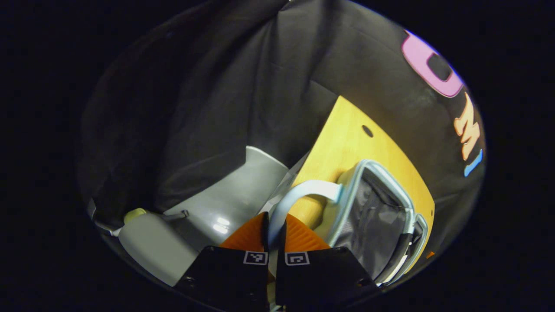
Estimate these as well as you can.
The estimated depth of the spot at (347, 155) from the camera is 283 millimeters.
In this image, the depth of the spot at (367, 70) is roughly 315 millimeters.
The spot at (158, 157) sits 393 millimeters from the camera.
The photo places the spot at (224, 144) at a depth of 654 millimeters.
The spot at (184, 154) sits 505 millimeters from the camera.
The camera sees the spot at (377, 222) at a depth of 178 millimeters.
As the crow flies, the spot at (347, 155) to the spot at (224, 144) is 564 millimeters.
In camera coordinates, the spot at (281, 57) has a depth of 410 millimeters.
